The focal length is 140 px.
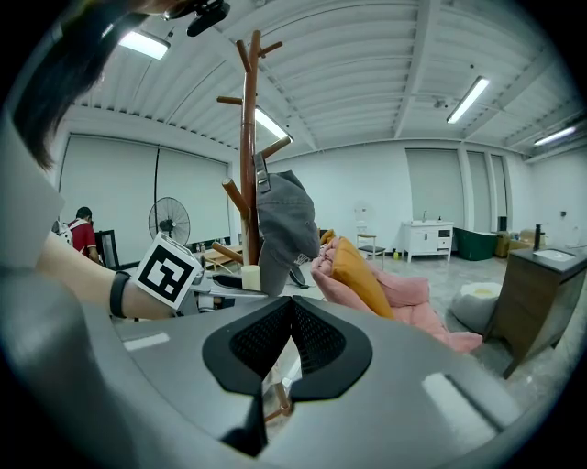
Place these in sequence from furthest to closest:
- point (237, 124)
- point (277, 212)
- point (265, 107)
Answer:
point (237, 124) > point (265, 107) > point (277, 212)

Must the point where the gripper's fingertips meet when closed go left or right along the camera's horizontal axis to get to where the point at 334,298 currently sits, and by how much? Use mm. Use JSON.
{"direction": "right", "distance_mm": 114}

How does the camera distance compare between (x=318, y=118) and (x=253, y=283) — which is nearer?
(x=253, y=283)

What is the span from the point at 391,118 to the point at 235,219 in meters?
4.202

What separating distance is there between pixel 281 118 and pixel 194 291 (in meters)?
2.927

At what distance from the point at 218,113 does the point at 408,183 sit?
13.123 feet

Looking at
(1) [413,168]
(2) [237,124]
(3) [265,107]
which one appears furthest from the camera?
(1) [413,168]

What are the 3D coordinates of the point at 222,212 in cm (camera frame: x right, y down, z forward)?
(-185.1, -42.9, 332.3)

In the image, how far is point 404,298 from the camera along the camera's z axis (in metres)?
0.654

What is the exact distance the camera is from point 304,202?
23.1cm

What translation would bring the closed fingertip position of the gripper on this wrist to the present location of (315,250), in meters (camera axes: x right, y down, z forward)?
(0.044, -0.014, 0.137)

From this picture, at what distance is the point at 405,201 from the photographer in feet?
8.356

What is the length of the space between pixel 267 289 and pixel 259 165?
24.8cm

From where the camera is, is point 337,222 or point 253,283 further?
point 337,222

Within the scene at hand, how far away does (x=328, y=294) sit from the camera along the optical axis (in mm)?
348

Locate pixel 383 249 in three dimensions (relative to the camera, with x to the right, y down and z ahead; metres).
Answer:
(1.451, 0.341, 2.010)

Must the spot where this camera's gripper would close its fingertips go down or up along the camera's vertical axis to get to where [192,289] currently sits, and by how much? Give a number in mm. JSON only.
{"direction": "down", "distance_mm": 22}

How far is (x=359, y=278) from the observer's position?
16.49 inches

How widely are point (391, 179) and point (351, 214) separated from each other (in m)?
1.224

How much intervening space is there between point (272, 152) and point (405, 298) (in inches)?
39.38

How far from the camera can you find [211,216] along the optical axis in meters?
3.045

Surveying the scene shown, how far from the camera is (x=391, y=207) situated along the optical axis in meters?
2.687

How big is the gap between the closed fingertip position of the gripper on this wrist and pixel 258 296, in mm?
113

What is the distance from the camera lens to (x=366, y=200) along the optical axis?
114.25 inches

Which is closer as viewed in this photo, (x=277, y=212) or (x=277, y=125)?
(x=277, y=212)

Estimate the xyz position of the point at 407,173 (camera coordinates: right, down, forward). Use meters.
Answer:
(2.532, -1.234, 2.468)

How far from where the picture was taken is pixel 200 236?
9.230ft
